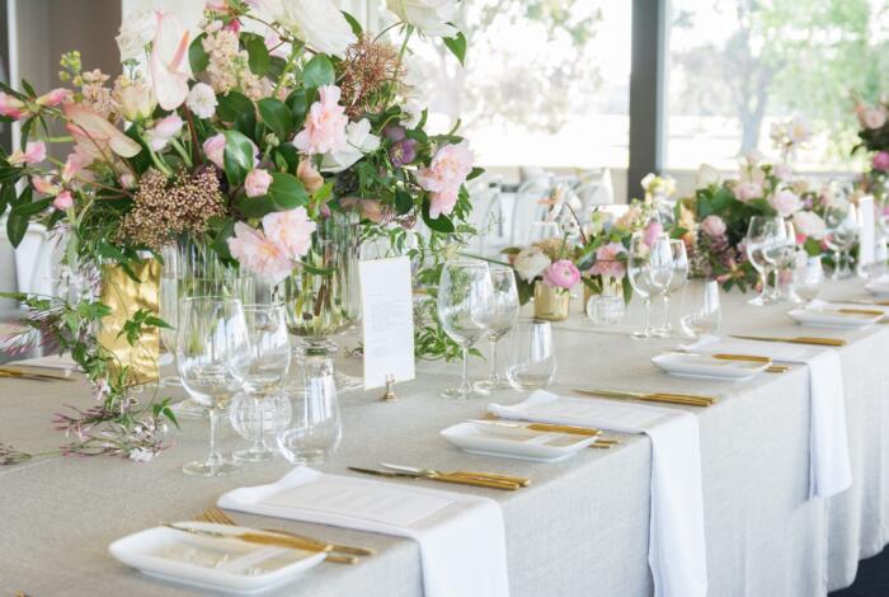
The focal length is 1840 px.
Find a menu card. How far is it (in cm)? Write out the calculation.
Pixel: (387, 320)
Edge pixels: (385, 384), (386, 259)
Span in the image = √((386 − 385)² + (384 − 259)²) = 125 px
True span ≈ 16.2 cm
Depth = focal length × true span ÷ span in the image = 1840 × 16.2 ÷ 125 = 238.5 cm
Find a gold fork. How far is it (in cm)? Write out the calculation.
Pixel: (332, 558)
Edge pixels: (200, 513), (374, 554)
Span in the image = √((374 − 200)² + (554 − 513)²) = 179 px
True span ≈ 18.1 cm
Depth = focal length × true span ÷ span in the image = 1840 × 18.1 ÷ 179 = 186.1 cm
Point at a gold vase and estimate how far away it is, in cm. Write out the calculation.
Pixel: (123, 310)
Edge pixels: (131, 268), (135, 382)
Span in the image = √((135 − 131)² + (382 − 268)²) = 114 px
True span ≈ 15.4 cm
Depth = focal length × true span ÷ span in the image = 1840 × 15.4 ÷ 114 = 248.6 cm
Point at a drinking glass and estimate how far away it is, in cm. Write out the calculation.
Pixel: (212, 365)
Edge pixels: (211, 475), (213, 297)
Span in the image = √((213 − 211)² + (475 − 297)²) = 178 px
True span ≈ 19.2 cm
Depth = focal length × true span ÷ span in the image = 1840 × 19.2 ÷ 178 = 198.5 cm
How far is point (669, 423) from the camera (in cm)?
225.5
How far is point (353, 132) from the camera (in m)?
2.237
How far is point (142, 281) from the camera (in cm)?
249.5
